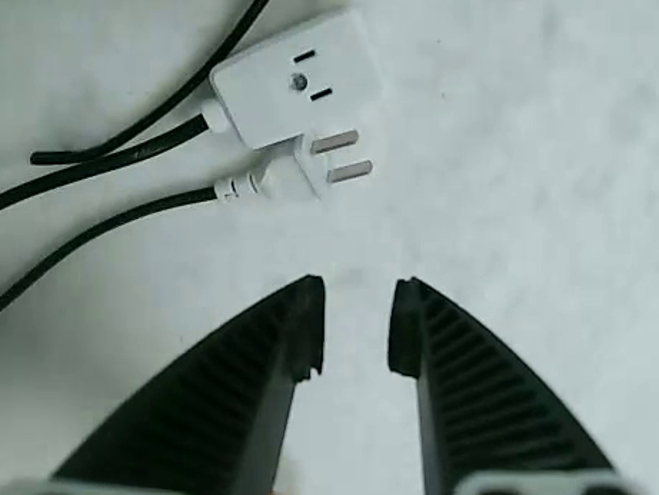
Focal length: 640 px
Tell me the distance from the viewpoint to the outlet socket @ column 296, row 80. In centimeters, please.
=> 19.2 cm.
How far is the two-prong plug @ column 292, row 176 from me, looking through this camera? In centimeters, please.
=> 21.9 cm.
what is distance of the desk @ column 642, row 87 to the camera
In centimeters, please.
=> 20.6 cm.
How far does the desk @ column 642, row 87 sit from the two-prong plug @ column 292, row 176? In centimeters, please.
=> 12.0 cm.
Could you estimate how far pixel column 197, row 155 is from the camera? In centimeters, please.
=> 22.1 cm.
